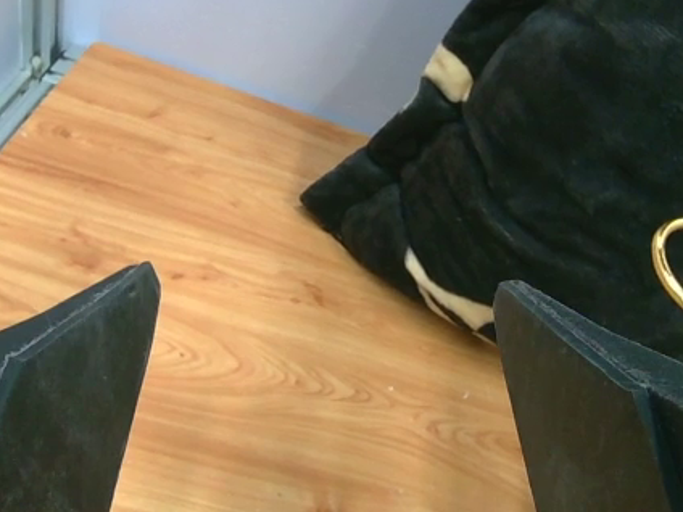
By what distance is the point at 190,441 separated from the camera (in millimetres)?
415

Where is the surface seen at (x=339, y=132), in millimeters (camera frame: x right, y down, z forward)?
(-3, -135, 683)

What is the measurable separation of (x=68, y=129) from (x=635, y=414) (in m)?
0.566

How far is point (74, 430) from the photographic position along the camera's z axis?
10.6 cm

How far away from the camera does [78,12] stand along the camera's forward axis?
0.629 meters

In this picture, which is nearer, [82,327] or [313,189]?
[82,327]

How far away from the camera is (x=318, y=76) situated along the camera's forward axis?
2.151ft

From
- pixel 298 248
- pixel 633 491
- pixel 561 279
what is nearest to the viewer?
pixel 633 491

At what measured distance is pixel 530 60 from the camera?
409 millimetres

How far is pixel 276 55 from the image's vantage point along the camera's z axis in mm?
644

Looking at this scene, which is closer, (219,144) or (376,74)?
(219,144)

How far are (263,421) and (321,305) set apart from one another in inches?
4.57

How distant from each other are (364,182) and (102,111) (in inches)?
10.28

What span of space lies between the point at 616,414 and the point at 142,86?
0.621 m

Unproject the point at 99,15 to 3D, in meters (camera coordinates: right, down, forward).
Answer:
(-0.253, -0.250, 0.630)

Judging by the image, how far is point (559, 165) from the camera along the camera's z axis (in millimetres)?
400

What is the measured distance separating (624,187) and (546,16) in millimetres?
124

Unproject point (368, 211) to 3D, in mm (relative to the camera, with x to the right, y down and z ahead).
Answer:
(22, -38, 537)

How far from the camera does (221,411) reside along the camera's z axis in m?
0.435

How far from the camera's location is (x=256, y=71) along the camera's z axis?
0.661 metres

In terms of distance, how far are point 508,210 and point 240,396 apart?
22.6 centimetres

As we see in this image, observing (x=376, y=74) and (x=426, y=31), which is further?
(x=376, y=74)

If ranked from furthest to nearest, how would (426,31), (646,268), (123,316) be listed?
(426,31) > (646,268) > (123,316)
